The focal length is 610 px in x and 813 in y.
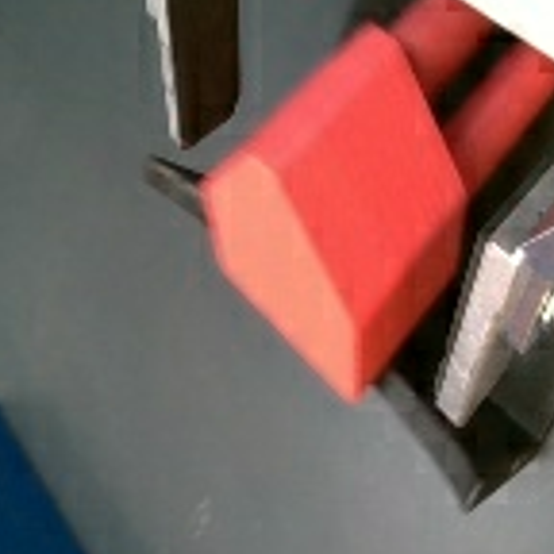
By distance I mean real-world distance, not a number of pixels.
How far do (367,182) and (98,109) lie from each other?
0.22 meters

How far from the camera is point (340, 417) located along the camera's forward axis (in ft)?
0.76

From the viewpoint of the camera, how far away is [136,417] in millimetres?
290

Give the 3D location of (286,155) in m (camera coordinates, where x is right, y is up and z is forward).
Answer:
(0.002, 0.019, 0.129)

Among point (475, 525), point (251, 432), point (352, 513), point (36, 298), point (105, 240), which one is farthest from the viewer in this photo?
point (36, 298)

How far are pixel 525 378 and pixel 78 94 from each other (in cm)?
24.9

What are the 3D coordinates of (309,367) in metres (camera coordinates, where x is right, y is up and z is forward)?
(0.013, -0.027, 0.239)

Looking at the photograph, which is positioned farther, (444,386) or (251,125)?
(251,125)

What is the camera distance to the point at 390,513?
216mm

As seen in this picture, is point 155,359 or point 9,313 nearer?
point 155,359

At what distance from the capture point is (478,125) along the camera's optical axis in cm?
16.3

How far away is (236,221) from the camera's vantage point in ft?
0.50

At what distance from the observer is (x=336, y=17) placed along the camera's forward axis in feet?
0.80

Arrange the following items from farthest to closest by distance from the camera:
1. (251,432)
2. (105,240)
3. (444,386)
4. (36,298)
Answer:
1. (36,298)
2. (105,240)
3. (251,432)
4. (444,386)

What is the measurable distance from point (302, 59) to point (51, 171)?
0.526 feet

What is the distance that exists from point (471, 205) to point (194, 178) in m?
0.09

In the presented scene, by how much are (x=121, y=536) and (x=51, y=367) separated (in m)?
0.08

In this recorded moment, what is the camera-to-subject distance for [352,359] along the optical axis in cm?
14.0

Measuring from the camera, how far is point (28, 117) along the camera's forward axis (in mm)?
350

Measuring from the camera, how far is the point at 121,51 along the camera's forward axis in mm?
309

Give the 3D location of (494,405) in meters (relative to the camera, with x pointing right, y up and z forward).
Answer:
(0.069, -0.031, 0.188)

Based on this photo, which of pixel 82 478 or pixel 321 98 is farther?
pixel 82 478

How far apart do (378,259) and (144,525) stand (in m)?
0.19
